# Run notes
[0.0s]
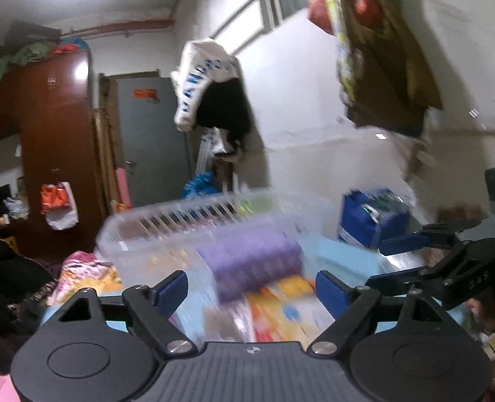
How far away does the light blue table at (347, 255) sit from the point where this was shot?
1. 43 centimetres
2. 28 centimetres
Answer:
1. 43 centimetres
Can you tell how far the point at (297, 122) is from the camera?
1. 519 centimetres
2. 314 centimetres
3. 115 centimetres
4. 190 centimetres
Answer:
3. 115 centimetres
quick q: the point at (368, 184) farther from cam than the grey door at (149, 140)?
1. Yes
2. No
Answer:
2. No
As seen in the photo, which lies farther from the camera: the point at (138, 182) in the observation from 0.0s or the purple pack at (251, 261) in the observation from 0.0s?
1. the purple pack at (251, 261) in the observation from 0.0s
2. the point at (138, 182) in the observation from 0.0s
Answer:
2. the point at (138, 182) in the observation from 0.0s
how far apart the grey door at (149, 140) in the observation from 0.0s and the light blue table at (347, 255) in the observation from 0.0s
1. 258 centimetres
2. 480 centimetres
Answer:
1. 258 centimetres
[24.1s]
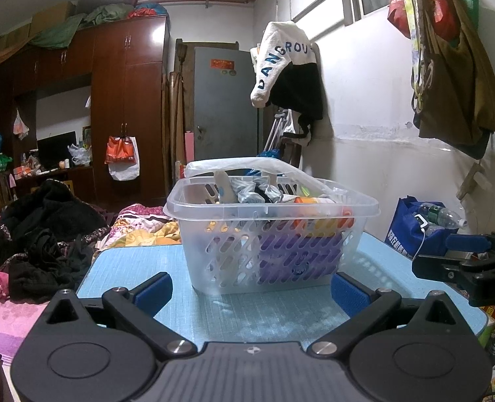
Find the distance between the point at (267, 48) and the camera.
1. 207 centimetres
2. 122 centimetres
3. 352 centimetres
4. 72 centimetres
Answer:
2. 122 centimetres
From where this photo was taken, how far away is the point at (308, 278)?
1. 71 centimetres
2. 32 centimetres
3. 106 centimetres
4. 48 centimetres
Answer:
2. 32 centimetres
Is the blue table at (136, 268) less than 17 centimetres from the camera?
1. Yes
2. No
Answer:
2. No
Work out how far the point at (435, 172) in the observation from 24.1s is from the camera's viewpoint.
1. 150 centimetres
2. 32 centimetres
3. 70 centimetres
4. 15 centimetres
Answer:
3. 70 centimetres
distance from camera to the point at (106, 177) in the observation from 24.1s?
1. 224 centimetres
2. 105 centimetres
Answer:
1. 224 centimetres
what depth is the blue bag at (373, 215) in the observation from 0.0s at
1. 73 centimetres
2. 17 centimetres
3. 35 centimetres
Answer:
1. 73 centimetres
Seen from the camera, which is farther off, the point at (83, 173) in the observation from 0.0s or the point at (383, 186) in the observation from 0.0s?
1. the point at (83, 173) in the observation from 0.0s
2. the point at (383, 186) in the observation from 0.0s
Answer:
1. the point at (83, 173) in the observation from 0.0s
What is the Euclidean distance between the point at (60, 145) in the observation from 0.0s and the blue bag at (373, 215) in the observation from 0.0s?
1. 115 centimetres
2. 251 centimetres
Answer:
2. 251 centimetres
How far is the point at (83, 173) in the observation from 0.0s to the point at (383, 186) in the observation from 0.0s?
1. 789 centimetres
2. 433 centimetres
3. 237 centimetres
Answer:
3. 237 centimetres
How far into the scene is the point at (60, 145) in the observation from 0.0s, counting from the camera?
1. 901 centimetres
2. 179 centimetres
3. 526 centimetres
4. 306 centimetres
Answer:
2. 179 centimetres
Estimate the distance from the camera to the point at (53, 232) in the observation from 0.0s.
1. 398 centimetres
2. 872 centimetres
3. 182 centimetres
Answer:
3. 182 centimetres
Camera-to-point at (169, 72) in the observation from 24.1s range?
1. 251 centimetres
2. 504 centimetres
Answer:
1. 251 centimetres
